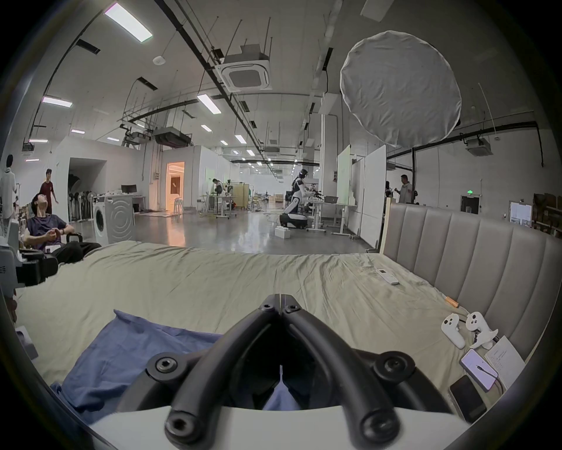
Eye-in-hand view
Point (260,227) and point (370,145) differ in depth, and the closer of them is point (260,227).
The distance of point (192,145) from point (166,176) is about 6.1 feet.
From the viewpoint of this photo, point (201,158) is 20.9 feet away.
Relative to the camera, point (329,166) sits at a depth of 18.4 feet.
The z-distance from the camera to point (166,176) is 20.4 feet.
Point (218,120) is at a depth of 20.1 feet.
